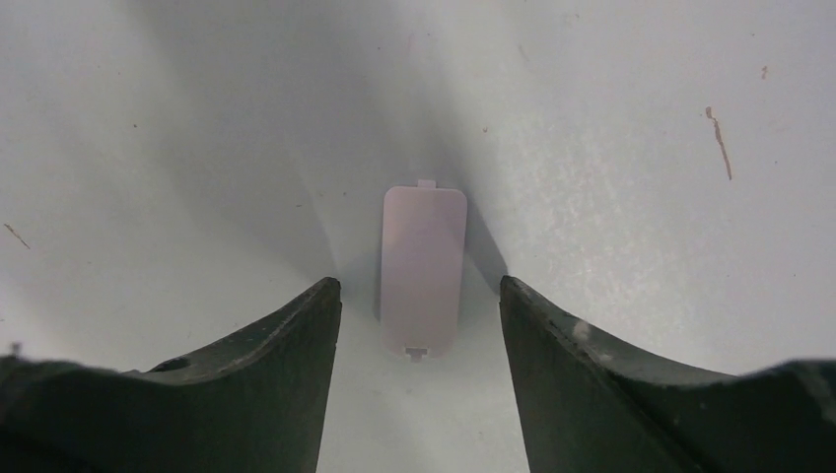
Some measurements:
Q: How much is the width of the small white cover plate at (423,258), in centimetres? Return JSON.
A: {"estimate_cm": 2.9}
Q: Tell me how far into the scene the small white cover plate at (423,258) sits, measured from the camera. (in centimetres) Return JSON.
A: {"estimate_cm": 14.8}
